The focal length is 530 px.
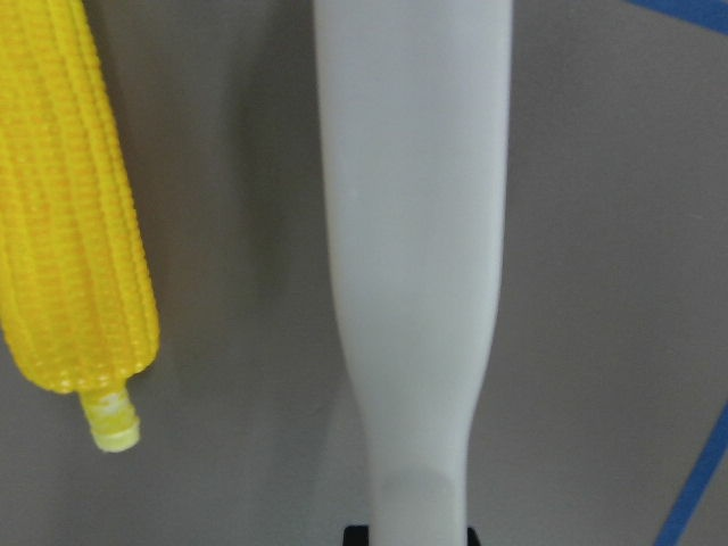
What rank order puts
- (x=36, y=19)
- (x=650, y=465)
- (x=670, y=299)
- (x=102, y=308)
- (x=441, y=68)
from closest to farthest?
1. (x=441, y=68)
2. (x=36, y=19)
3. (x=102, y=308)
4. (x=670, y=299)
5. (x=650, y=465)

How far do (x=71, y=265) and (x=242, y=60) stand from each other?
94 millimetres

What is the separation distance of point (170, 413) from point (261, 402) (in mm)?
40

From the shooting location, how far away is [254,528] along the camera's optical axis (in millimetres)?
241

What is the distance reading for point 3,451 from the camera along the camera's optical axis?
23.3 cm

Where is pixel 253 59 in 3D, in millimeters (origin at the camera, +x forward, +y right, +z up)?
(190, -41, 76)

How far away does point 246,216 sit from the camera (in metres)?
0.20

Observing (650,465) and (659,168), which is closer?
(659,168)

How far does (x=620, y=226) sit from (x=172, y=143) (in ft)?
0.57

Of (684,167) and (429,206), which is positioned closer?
(429,206)

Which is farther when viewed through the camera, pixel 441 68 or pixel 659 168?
pixel 659 168

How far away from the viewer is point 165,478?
0.23m

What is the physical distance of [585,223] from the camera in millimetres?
204

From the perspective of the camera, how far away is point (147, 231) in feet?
0.68

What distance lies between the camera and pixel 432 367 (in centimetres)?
11.8

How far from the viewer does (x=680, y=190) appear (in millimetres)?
200

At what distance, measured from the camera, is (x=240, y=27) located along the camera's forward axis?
0.19 metres

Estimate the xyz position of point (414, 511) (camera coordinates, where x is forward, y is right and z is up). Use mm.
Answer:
(124, 12, -57)

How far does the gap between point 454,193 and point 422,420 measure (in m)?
0.05

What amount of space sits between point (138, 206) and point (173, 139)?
0.03 meters

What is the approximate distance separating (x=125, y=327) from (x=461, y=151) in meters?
0.14

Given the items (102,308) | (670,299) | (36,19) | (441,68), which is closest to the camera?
(441,68)

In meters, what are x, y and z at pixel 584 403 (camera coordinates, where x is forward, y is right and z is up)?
(0.224, 0.093, -0.056)
